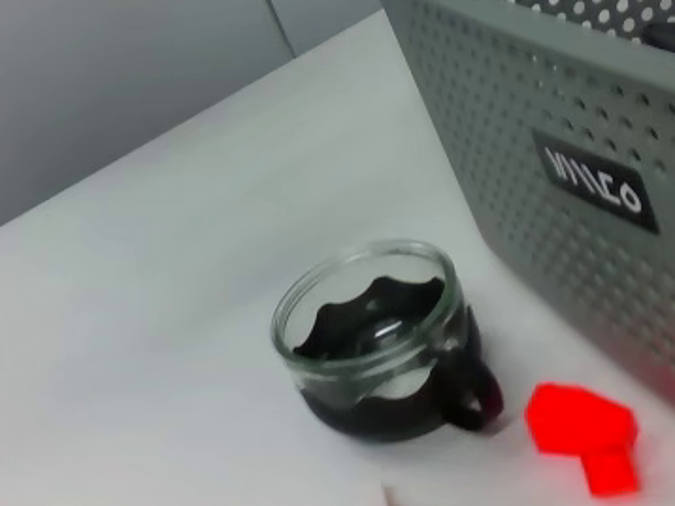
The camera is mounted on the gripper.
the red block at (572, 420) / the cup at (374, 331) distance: 9.6 cm.
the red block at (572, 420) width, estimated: 2.2 cm.
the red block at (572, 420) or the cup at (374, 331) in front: The red block.
